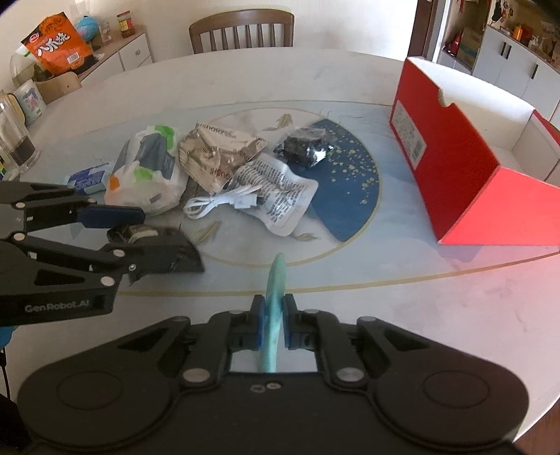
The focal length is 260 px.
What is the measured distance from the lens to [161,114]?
0.33m

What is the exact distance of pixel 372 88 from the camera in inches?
14.38

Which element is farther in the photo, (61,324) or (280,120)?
(280,120)

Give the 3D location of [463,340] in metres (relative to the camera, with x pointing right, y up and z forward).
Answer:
(0.156, -0.082, 0.162)

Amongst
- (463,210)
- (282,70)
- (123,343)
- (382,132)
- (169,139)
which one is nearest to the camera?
(123,343)

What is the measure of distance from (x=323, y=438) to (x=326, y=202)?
8.30 inches

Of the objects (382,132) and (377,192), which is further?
(382,132)

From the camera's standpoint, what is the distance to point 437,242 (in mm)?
207

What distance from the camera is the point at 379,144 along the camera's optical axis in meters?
0.28

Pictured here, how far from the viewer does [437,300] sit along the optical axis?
0.596 ft

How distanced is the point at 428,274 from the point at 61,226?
1.244 ft

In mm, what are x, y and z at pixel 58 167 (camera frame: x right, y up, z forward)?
(-337, 116, 292)

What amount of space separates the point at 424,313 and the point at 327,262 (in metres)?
0.09

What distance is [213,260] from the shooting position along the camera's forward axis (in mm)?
205

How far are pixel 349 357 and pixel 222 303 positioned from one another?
137mm

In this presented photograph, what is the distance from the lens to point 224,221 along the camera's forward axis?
224mm

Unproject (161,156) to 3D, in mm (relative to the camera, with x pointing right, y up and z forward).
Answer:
(-108, 81, 225)

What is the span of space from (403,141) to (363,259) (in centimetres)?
16.9

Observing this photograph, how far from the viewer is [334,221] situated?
0.729 ft

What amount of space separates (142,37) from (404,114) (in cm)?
113.2

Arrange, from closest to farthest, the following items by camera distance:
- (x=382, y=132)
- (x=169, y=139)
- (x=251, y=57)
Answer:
(x=169, y=139) < (x=382, y=132) < (x=251, y=57)

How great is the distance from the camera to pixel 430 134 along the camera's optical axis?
0.21 metres
